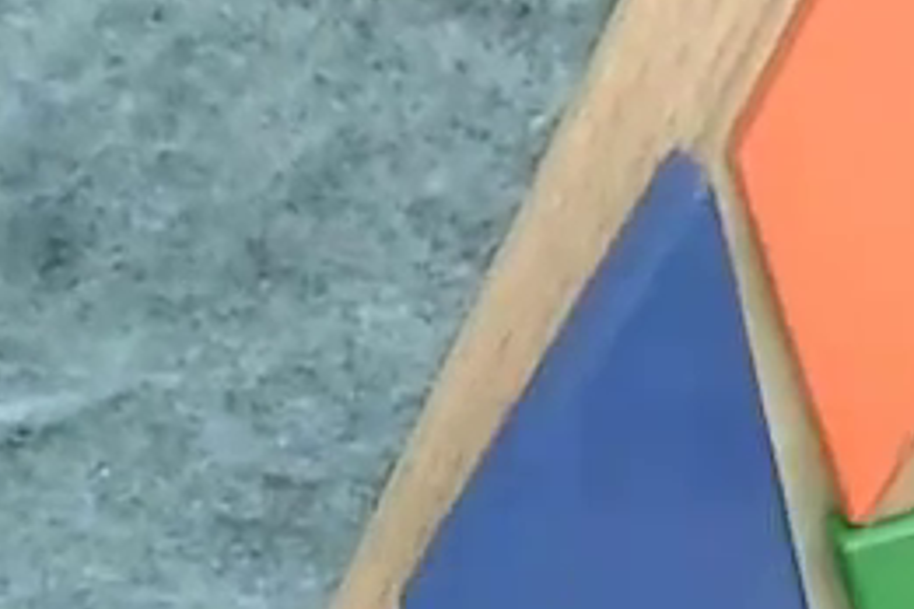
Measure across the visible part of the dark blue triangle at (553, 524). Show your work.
Real size ≈ 3.3 cm
Endpoints: (424, 553), (780, 475)
Apparent size = √((780 - 424)² + (553 - 475)²) = 364 px
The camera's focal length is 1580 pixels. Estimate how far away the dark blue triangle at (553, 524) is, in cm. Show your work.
Distance = focal length × real size / apparent size = 1580 × 3.3 / 364 = 14.3 cm
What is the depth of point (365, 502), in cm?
14.8
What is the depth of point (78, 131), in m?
0.135
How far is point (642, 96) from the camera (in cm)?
12.8
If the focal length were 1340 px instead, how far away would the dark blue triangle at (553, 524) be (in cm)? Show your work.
Distance = focal length × real size / apparent size = 1340 × 3.3 / 364 = 12.1 cm
